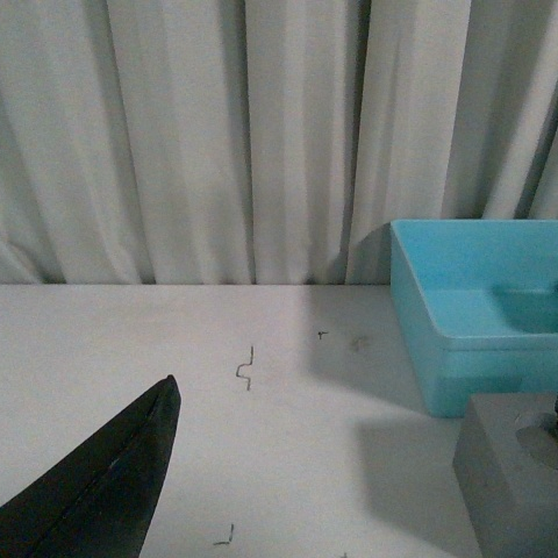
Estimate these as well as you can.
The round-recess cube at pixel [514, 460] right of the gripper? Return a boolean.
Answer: True
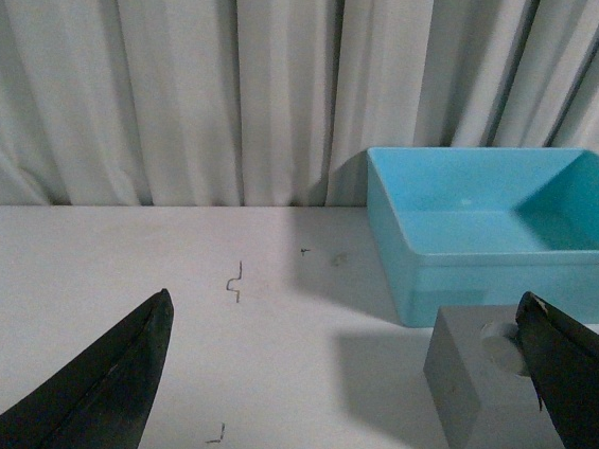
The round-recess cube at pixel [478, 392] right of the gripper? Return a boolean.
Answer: True
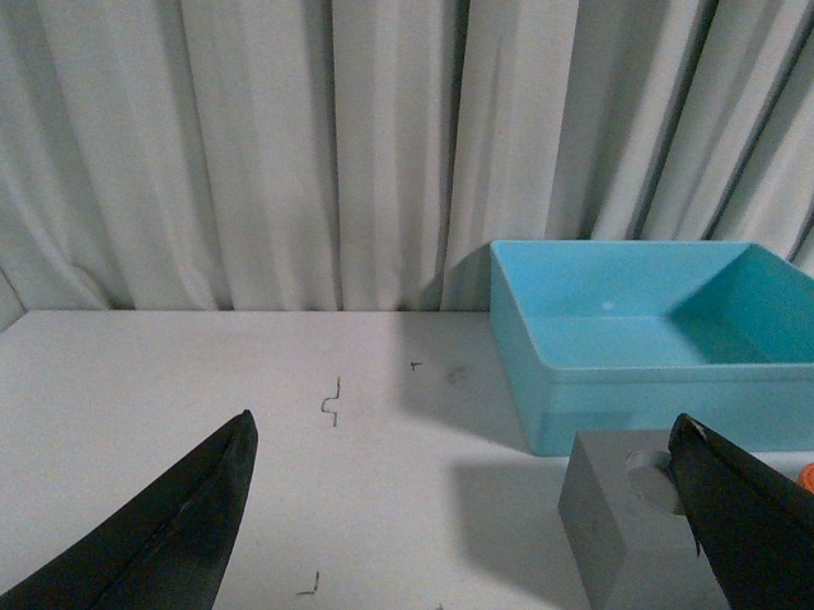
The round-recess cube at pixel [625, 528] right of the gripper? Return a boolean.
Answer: True
